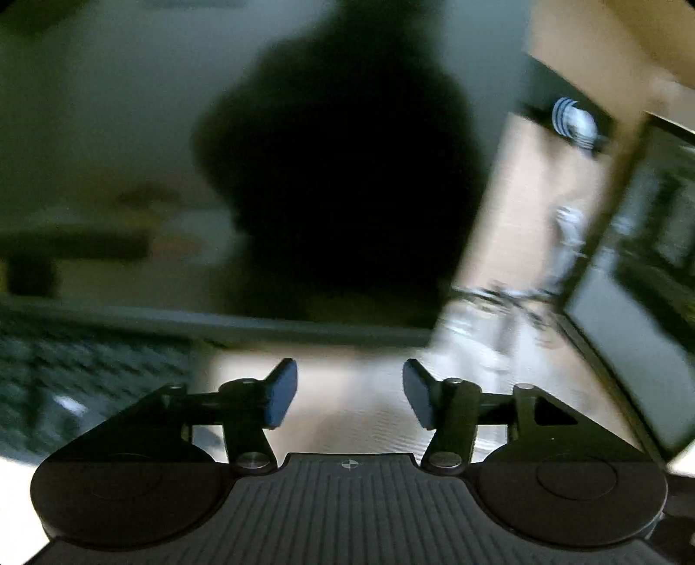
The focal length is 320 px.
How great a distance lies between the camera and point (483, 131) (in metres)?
0.167

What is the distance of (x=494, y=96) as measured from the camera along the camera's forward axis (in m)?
0.155

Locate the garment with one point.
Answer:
(373,417)

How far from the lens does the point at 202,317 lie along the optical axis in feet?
0.681

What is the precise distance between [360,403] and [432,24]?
0.958 ft

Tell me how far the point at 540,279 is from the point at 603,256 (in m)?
0.123

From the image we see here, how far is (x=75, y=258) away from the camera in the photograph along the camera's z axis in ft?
0.545

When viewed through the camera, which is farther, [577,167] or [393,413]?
[577,167]

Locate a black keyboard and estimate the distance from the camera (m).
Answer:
(87,365), 0.193 m

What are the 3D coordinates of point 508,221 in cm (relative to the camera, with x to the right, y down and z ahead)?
(24.1, -10.2, 43.7)

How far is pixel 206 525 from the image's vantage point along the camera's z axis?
0.132ft

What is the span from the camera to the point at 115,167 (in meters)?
0.144

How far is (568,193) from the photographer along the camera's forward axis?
16.31 inches

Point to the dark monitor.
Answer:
(339, 173)

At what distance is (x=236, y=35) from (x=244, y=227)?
11.1 cm

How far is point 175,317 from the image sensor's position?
203 millimetres

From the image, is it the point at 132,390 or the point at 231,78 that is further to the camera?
the point at 132,390

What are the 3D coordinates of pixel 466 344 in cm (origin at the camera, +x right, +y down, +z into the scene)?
(12.1, 5.5, 31.4)

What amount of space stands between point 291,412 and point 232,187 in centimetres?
18.6

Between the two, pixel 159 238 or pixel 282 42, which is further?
pixel 159 238
